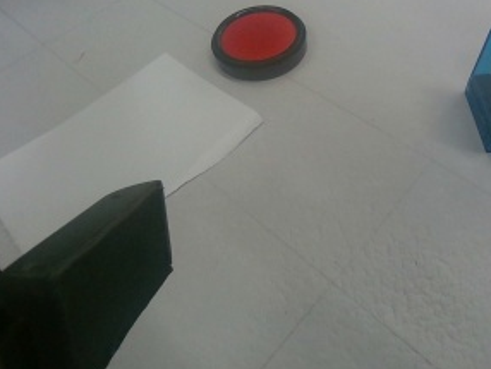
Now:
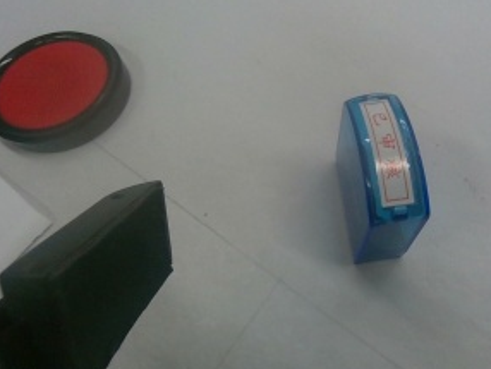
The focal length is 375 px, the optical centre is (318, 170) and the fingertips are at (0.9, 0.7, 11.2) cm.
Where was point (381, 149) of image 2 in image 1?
out of view
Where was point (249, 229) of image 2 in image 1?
[406, 129]
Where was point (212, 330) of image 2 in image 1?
[386, 187]
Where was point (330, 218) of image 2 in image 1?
[464, 125]
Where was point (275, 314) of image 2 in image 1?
[431, 180]
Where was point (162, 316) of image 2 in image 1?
[348, 177]
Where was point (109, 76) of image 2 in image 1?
[297, 33]
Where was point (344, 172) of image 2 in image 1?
[473, 94]
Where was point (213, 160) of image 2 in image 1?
[374, 88]
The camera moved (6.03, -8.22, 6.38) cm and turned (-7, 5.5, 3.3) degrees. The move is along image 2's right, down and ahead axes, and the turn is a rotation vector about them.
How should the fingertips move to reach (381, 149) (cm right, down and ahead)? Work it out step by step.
In image 1: out of view, so can't triangulate
Depth by eye ≈ 11.6 cm
Right of the camera = (x − centre x) × depth ÷ focal length = (381 − 318) × 11.6 ÷ 375 = 1.9 cm
Down from the camera = (y − centre y) × depth ÷ focal length = (149 − 170) × 11.6 ÷ 375 = -0.6 cm
Offset = (right, down, depth) − fingertips = (1.9, -0.6, 11.6) − (0.9, 0.7, 11.2) = (1.0, -1.3, 0.4) cm
Between the fingers? maybe
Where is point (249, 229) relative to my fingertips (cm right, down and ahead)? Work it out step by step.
In image 1: (406, 129)
Lens distortion: small
With the camera's turn undone = (406, 129) rotated by (7, -5.5, -3.3) degrees = (366, 79)
Disparity in y = 79 − 229 = -150 px
Pixels from centre = 79 − 170 = -91 px
Depth = (focal length × move down − pixels from centre × move ahead) ÷ disparity = (375 × (-8.22) − (-91) × 6.38) ÷ (-150) = (-3082.5 − (-580.58)) ÷ (-150) = -2501.92 ÷ (-150) = 16.7 cm
Right of the camera = (x − centre x) × depth ÷ focal length = (249 − 318) × 16.7 ÷ 375 = -3.1 cm
Down from the camera = (y − centre y) × depth ÷ focal length = (229 − 170) × 16.7 ÷ 375 = 2.6 cm
Offset = (right, down, depth) − fingertips = (-3.1, 2.6, 16.7) − (0.9, 0.7, 11.2) = (-4.0, 1.9, 5.5) cm
Between the fingers? no
